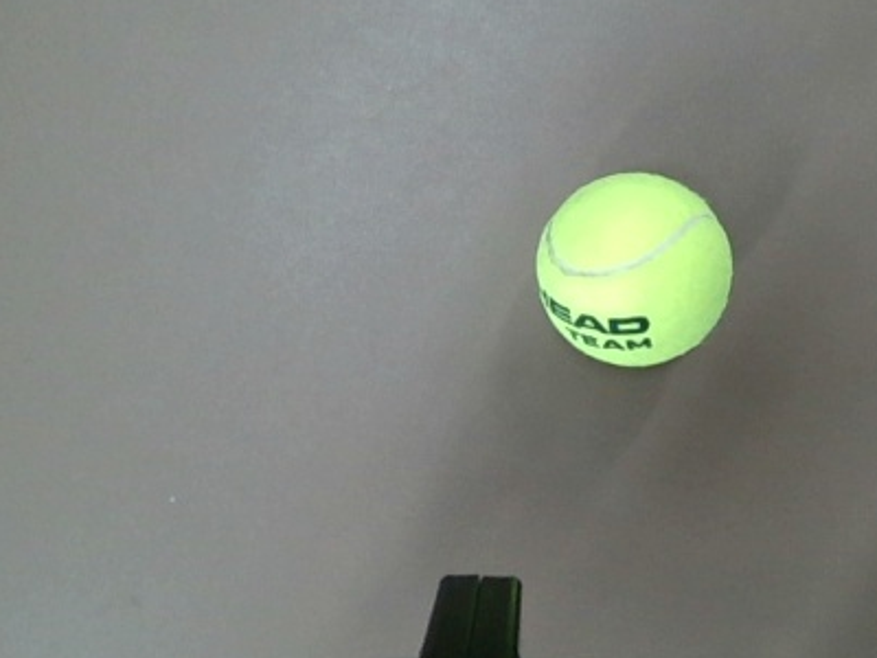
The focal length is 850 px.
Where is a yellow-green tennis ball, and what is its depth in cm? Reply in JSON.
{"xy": [634, 251], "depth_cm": 26.5}
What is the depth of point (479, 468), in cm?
33.2
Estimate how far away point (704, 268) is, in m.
0.269
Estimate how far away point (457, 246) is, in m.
0.321
